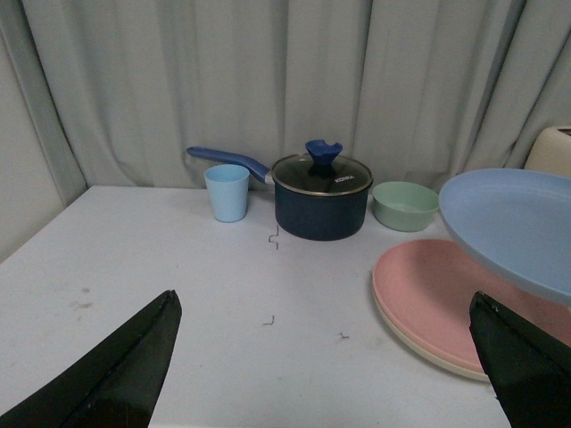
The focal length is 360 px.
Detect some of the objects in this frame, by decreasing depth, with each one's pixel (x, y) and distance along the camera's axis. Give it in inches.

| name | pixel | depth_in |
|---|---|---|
| green bowl | [399, 206] | 26.7 |
| gray curtain | [68, 177] | 26.4 |
| gray curtain | [430, 92] | 23.7 |
| beige object | [550, 152] | 23.1 |
| light blue cup | [227, 185] | 22.8 |
| dark blue saucepan | [321, 194] | 20.8 |
| pink plate | [424, 290] | 18.6 |

